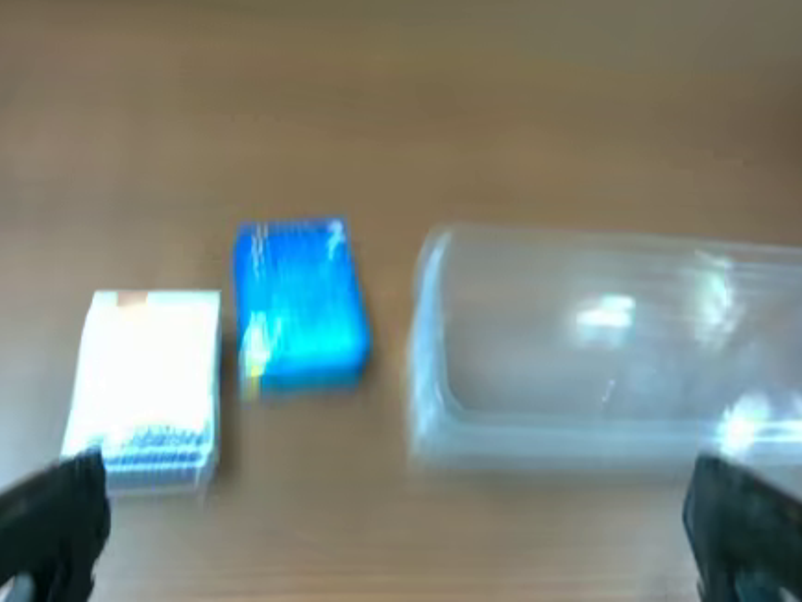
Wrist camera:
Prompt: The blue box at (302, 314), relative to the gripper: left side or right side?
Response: Left.

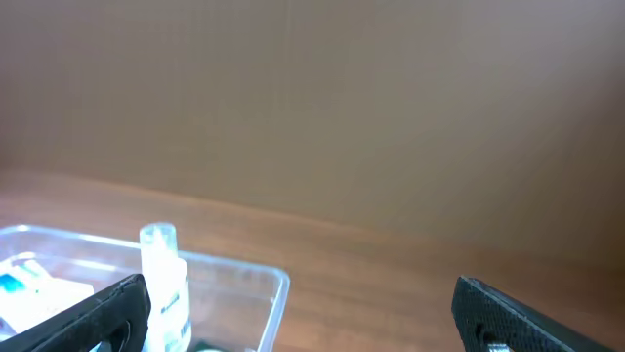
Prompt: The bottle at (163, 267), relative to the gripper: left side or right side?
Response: Left.

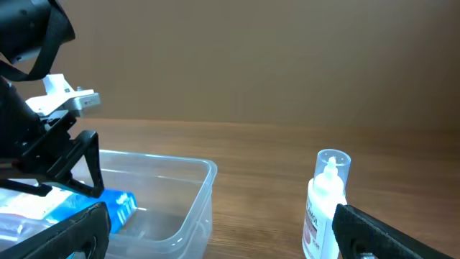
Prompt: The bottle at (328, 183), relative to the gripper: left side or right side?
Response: Right.

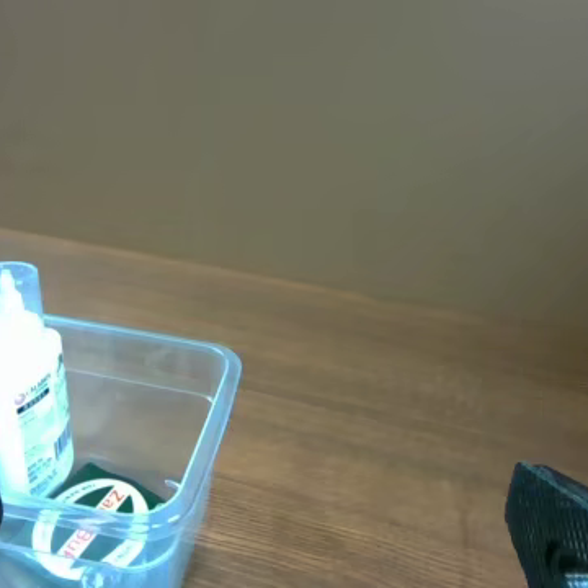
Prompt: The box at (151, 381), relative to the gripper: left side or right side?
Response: Left.

